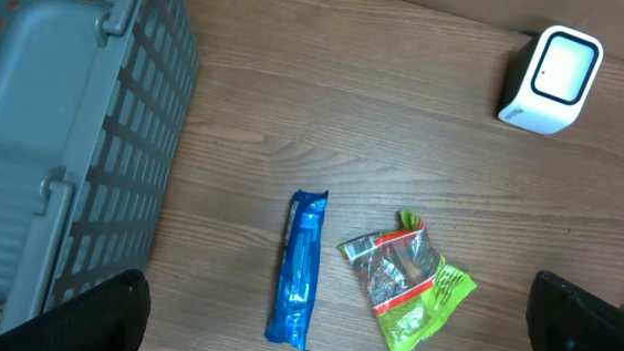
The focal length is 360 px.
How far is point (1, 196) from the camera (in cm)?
42.9
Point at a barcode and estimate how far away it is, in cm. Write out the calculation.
Position in the image: (357, 246)
Endpoints: (346, 253), (372, 240)
Apparent size = sqrt((372 - 346)^2 + (253 - 240)^2) = 29 px
Physical size ≈ 3.7 cm
Distance from the camera = focal length * physical size / apparent size = 360 * 3.7 / 29 = 45.9 cm
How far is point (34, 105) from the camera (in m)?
0.453
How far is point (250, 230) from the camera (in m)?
0.467
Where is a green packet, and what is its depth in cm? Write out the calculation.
Position in the image: (416, 288)
Endpoints: (386, 232), (438, 328)
Apparent size = sqrt((438 - 386)^2 + (328 - 232)^2) = 109 px
Physical size ≈ 14.0 cm
Distance from the camera = focal length * physical size / apparent size = 360 * 14.0 / 109 = 46.2 cm
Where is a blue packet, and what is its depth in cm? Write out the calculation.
Position in the image: (289, 324)
Endpoints: (281, 266), (317, 272)
Apparent size = sqrt((317 - 281)^2 + (272 - 266)^2) = 36 px
Physical size ≈ 4.4 cm
Distance from the camera = focal length * physical size / apparent size = 360 * 4.4 / 36 = 44.0 cm
